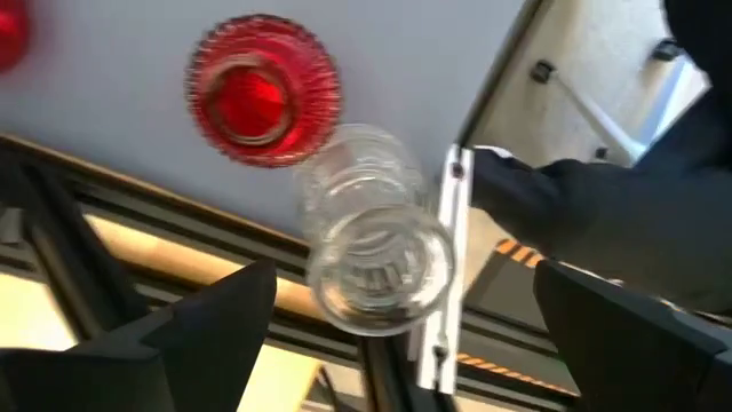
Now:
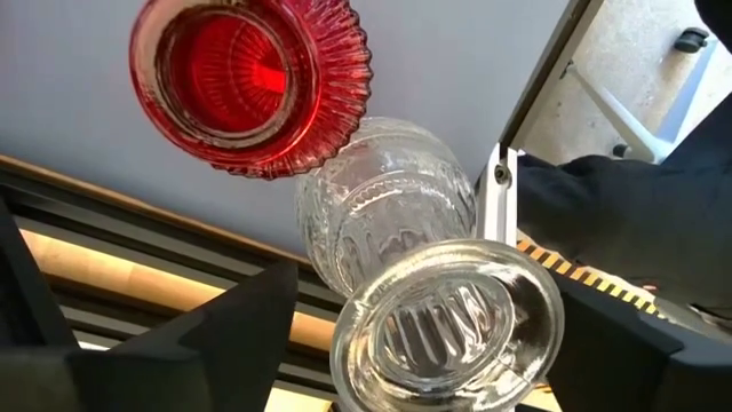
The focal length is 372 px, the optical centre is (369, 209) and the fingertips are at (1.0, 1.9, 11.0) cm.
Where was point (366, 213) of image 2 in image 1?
[339, 194]
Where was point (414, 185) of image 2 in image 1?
[376, 175]
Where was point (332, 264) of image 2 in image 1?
[315, 232]
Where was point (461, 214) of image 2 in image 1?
[408, 195]
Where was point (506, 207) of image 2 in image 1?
[458, 196]
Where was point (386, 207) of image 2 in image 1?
[353, 190]
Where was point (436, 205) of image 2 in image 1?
[389, 189]
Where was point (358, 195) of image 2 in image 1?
[334, 181]
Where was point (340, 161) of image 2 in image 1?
[322, 157]
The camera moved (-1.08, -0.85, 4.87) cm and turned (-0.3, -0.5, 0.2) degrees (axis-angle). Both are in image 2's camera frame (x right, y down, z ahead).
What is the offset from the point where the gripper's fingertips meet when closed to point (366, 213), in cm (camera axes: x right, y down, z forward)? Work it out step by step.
In image 1: (339, 194)
Lens distortion: small
With the camera's turn undone = (339, 194) rotated by (0.3, 0.5, -0.2) degrees = (342, 192)
Parallax in x = 342 − 366 = -24 px
Pixels from centre = 342 − 369 = -27 px
Depth = (focal length × move right − pixels from centre × move ahead) / parallax = (372 × (-1.08) − (-27) × 4.87) / (-24) = (-401.76 − (-131.49)) / (-24) = -270.27 / (-24) = 11.3 cm
Right of the camera = (x − centre x) × depth / focal length = (366 − 369) × 11.3 / 372 = -0.1 cm
Down from the camera = (y − centre y) × depth / focal length = (213 − 209) × 11.3 / 372 = 0.1 cm
From the fingertips = (right, down, depth) − fingertips = (-0.1, 0.1, 11.3) − (1.0, 1.9, 11.0) = (-1.1, -1.8, 0.3) cm
Between the fingers? maybe
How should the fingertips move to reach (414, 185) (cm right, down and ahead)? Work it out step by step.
In image 1: (376, 175)
Lens distortion: small
With the camera's turn undone = (376, 175) rotated by (0.3, 0.5, -0.2) degrees = (379, 173)
Parallax in x = 379 − 414 = -35 px
Pixels from centre = 379 − 369 = 10 px
Depth = (focal length × move right − pixels from centre × move ahead) / parallax = (372 × (-1.08) − 10 × 4.87) / (-35) = (-401.76 − 48.7) / (-35) = -450.46 / (-35) = 12.9 cm
Right of the camera = (x − centre x) × depth / focal length = (414 − 369) × 12.9 / 372 = 1.6 cm
Down from the camera = (y − centre y) × depth / focal length = (185 − 209) × 12.9 / 372 = -0.8 cm
From the fingertips = (right, down, depth) − fingertips = (1.6, -0.8, 12.9) − (1.0, 1.9, 11.0) = (0.6, -2.7, 1.9) cm
Between the fingers? no
